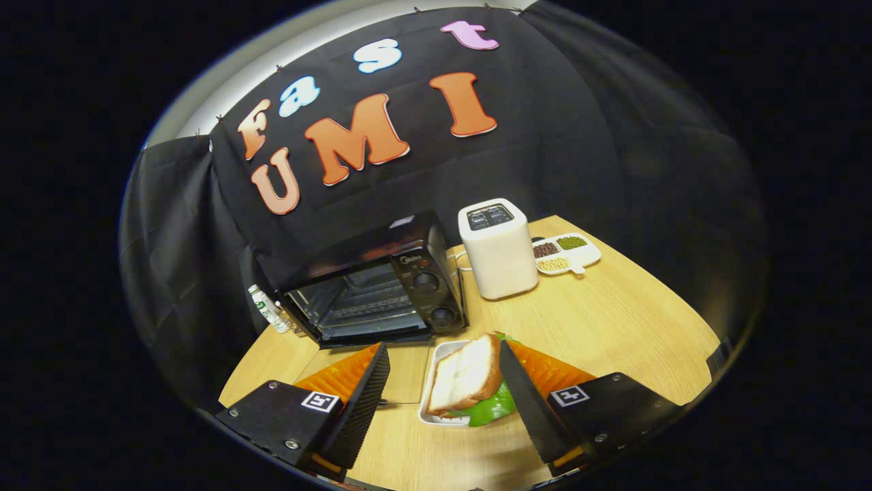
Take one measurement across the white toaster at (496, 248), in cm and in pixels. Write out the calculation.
True span ≈ 10.7 cm
Edges: (468, 257), (531, 239)
Span in pixels = √((531 − 468)² + (257 − 239)²) = 66 px
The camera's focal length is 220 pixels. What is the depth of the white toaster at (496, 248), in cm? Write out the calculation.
Depth = focal length × true span / span in pixels = 220 × 10.7 / 66 = 35.7 cm
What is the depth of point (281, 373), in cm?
34.1
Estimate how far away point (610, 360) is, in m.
0.199
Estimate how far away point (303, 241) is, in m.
0.791
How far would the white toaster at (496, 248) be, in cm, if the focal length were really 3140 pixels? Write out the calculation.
Depth = focal length × true span / span in pixels = 3140 × 10.7 / 66 = 509.1 cm
